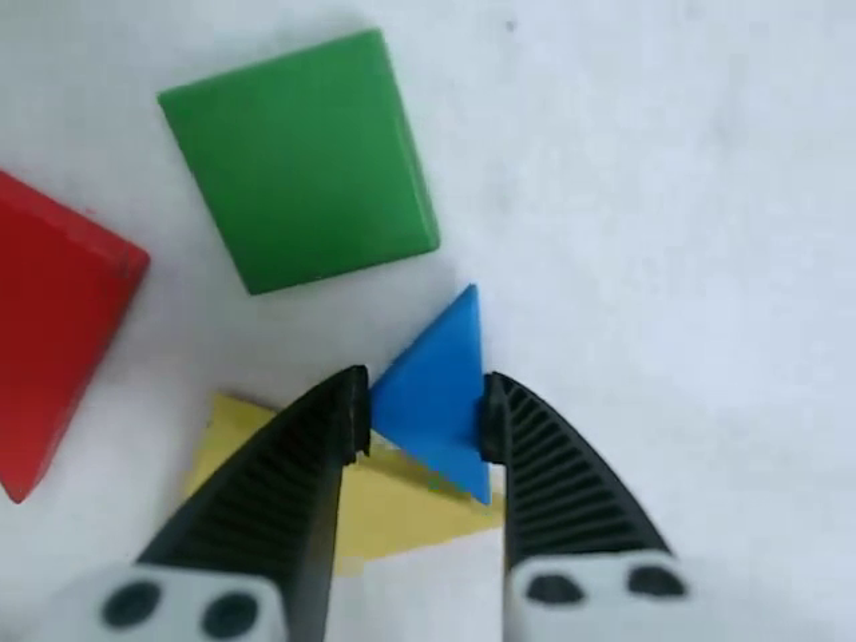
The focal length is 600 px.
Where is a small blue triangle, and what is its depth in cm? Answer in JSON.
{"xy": [442, 368], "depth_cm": 11.6}
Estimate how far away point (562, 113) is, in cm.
10.1
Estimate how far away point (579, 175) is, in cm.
10.5
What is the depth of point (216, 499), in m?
0.09
